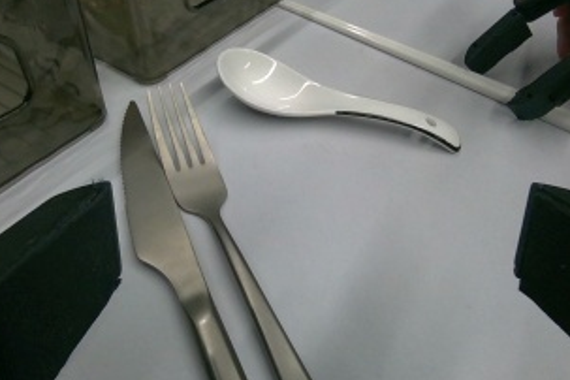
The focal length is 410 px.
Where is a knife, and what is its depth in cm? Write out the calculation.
Position in the image: (162, 245)
Opposite edges: (147, 264), (190, 247)
Size in the image = sqrt((190 - 147)^2 + (264 - 247)^2) = 46 px
Physical size ≈ 1.8 cm
Distance from the camera = focal length * physical size / size in the image = 410 * 1.8 / 46 = 16.0 cm
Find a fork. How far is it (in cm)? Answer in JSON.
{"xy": [192, 170], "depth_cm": 19.0}
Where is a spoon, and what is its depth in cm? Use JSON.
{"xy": [268, 85], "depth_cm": 22.5}
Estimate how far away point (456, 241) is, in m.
0.180
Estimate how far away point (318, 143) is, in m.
0.212
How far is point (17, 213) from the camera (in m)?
0.169
